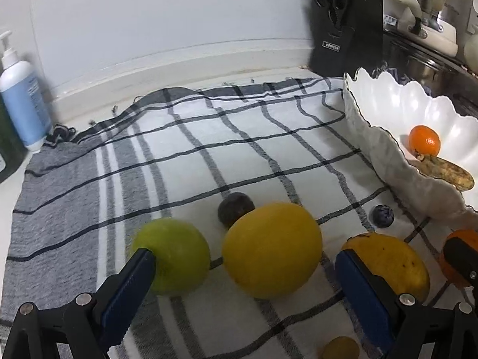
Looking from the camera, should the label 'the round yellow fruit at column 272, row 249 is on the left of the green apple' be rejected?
yes
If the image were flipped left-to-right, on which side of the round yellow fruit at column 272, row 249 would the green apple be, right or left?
right
